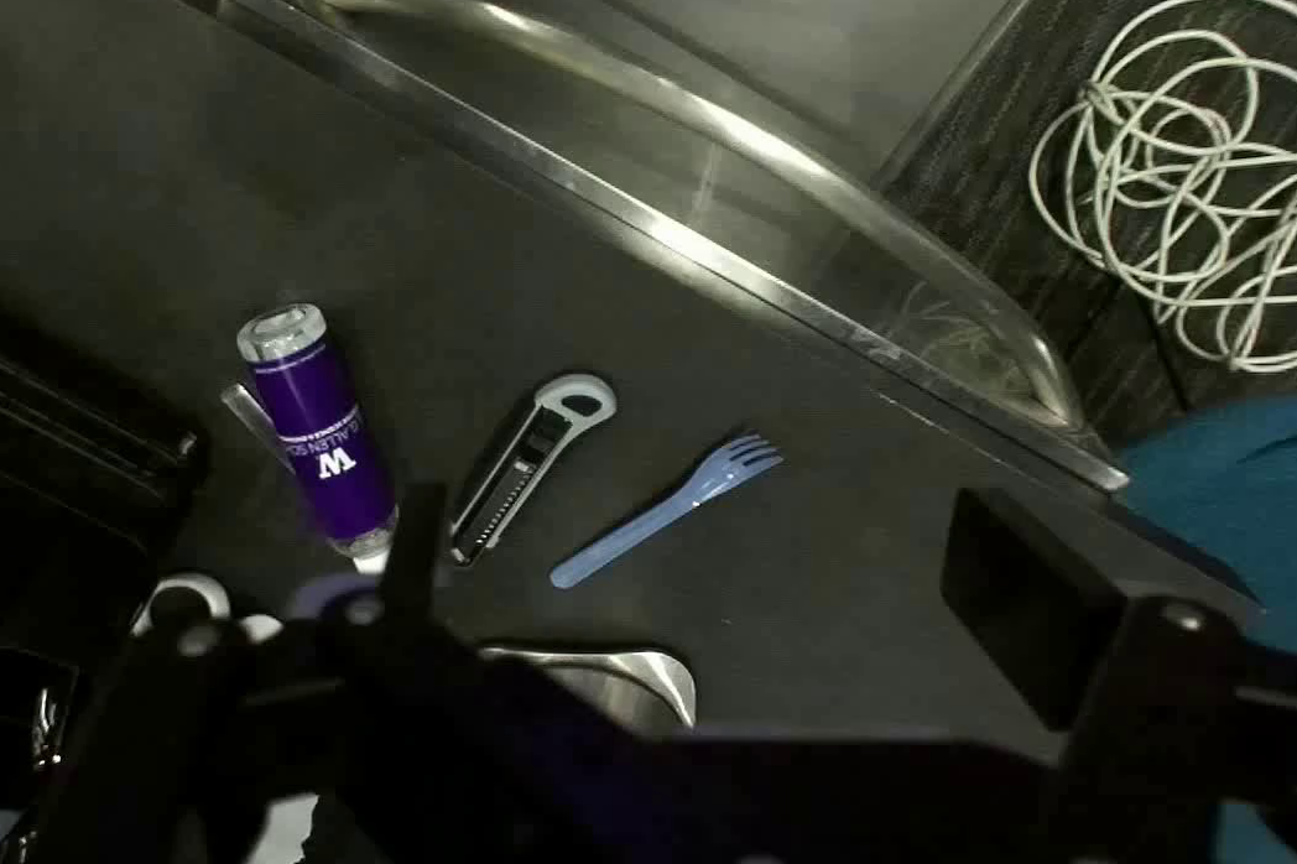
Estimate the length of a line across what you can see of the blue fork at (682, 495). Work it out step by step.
Physical span ≈ 18.0 cm
Edges: (551, 573), (769, 444)
Span in pixels = sqrt((769 - 551)^2 + (573 - 444)^2) = 253 px
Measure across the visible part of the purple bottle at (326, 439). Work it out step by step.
Physical span ≈ 4.7 cm
Edges: (289, 456), (362, 424)
Span in pixels = sqrt((362 - 289)^2 + (456 - 424)^2) = 80 px
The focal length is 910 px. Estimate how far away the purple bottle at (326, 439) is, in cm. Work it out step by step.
Depth = focal length * physical span / span in pixels = 910 * 4.7 / 80 = 53.5 cm
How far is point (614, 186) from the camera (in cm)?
53.3
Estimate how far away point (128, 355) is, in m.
0.594
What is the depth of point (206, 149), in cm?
52.1
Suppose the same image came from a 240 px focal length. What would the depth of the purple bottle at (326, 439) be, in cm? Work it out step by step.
Depth = focal length * physical span / span in pixels = 240 * 4.7 / 80 = 14.1 cm
